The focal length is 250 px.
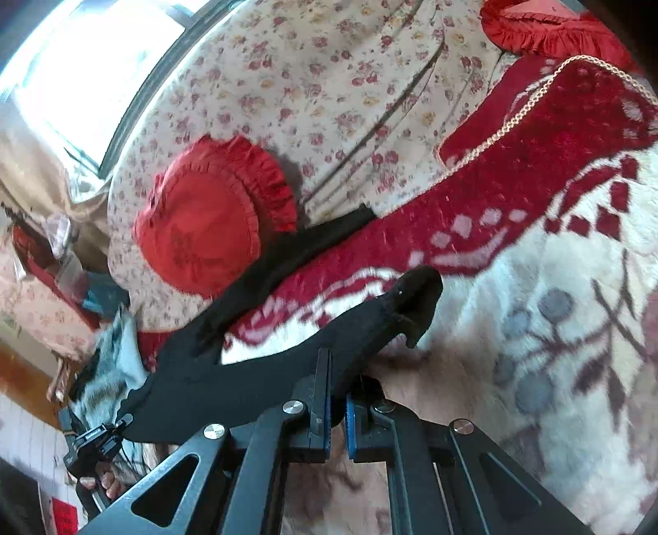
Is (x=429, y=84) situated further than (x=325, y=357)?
Yes

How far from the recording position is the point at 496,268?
0.553 ft

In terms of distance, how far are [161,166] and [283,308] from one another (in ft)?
1.82

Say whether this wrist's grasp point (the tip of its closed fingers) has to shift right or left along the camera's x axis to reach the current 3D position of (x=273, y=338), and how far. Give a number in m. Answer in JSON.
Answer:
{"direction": "left", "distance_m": 0.069}

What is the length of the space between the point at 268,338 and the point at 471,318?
0.758ft

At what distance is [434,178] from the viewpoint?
0.35m

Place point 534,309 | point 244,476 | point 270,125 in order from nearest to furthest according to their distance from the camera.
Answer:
point 244,476, point 534,309, point 270,125

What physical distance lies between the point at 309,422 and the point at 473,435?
0.05 m

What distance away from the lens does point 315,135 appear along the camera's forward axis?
0.40 metres

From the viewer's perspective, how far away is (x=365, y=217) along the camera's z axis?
336mm

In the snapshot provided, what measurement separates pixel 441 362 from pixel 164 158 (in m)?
0.72

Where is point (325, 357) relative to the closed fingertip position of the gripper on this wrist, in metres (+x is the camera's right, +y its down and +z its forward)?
(-0.004, -0.008, -0.021)

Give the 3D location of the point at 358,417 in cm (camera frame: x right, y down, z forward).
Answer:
(0.9, 4.2, 7.8)

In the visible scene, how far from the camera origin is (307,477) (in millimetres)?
176

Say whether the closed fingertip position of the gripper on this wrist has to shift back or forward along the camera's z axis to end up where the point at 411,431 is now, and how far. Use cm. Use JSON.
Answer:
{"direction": "back", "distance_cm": 6.4}

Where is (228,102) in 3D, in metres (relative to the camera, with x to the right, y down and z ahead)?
(-0.220, -0.405, 0.399)

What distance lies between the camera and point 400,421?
7.1 centimetres

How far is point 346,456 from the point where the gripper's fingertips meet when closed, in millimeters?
102

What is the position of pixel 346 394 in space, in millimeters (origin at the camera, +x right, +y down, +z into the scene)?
(6, 40, 94)

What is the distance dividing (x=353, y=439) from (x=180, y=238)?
1.648 ft

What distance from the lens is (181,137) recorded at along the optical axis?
448mm

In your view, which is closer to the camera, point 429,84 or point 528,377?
point 528,377

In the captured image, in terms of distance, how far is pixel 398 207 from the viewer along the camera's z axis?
0.970 feet

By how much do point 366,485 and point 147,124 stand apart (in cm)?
84.1

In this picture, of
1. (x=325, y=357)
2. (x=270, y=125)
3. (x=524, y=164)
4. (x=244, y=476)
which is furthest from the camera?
(x=270, y=125)

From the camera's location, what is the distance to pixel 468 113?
0.30 m
